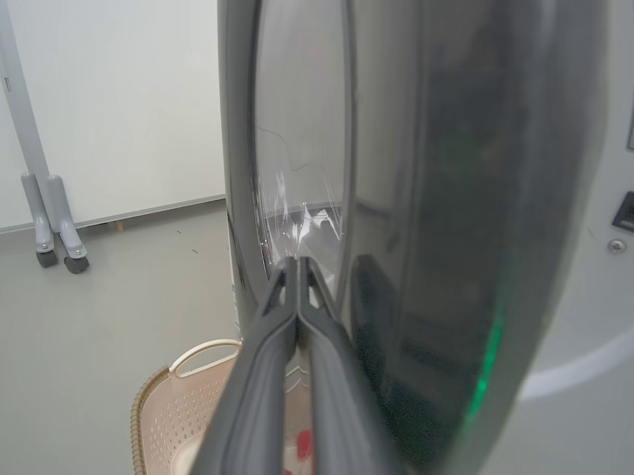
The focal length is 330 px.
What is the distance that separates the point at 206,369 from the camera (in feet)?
1.562

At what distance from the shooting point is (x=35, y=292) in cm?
83.6

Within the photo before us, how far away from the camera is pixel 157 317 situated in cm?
76.3

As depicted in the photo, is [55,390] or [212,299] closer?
[55,390]

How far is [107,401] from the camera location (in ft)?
1.746

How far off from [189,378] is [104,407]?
0.221 meters

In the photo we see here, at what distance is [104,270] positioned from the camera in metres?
0.962

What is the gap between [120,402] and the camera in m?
0.531

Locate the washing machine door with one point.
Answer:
(423, 198)

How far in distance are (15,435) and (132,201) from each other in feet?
2.423

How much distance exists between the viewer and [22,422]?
47.5 centimetres

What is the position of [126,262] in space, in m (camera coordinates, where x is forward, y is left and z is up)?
(1.014, 0.639, -0.083)

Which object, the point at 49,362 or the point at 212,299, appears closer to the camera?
the point at 49,362

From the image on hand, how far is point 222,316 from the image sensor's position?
2.545ft

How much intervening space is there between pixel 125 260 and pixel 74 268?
157 millimetres

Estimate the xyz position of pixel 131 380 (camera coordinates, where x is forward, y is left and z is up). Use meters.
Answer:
(0.581, 0.369, -0.283)

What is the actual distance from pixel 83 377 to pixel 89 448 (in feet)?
0.593
